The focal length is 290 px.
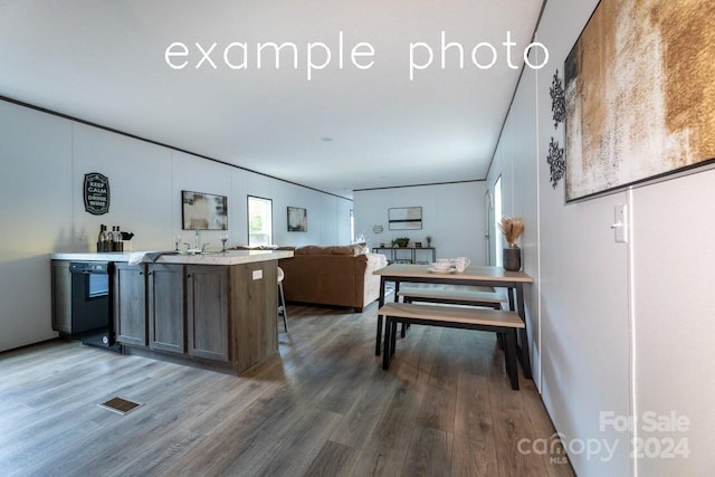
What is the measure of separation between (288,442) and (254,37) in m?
2.62

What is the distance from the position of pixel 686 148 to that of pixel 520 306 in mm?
1864

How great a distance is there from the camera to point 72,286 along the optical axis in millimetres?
3117

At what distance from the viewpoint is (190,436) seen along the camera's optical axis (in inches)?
65.4

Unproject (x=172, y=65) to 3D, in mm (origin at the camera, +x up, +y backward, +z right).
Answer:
(1416, -2385, -1512)

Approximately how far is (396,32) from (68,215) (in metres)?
4.02

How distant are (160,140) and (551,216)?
490cm

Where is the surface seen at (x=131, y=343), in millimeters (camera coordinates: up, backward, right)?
(-992, -2756, -2138)

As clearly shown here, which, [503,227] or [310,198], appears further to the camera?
[310,198]

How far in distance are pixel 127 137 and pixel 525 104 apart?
475 centimetres

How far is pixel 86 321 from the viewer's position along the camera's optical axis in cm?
301

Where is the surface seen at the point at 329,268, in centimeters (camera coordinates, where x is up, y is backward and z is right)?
(-45, -434, -42)

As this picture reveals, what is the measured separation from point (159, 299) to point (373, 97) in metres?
2.81

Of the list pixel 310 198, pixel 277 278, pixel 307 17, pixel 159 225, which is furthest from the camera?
pixel 310 198

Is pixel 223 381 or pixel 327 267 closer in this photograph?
pixel 223 381

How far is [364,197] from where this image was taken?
353 inches

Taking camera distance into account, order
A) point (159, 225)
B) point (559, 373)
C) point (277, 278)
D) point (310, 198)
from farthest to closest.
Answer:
1. point (310, 198)
2. point (159, 225)
3. point (277, 278)
4. point (559, 373)

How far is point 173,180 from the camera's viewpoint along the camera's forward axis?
179 inches

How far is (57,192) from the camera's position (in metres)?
3.27

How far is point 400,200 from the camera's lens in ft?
28.2

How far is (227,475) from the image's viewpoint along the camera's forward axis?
4.55 feet

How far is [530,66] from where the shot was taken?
216 centimetres

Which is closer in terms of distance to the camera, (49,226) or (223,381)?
(223,381)
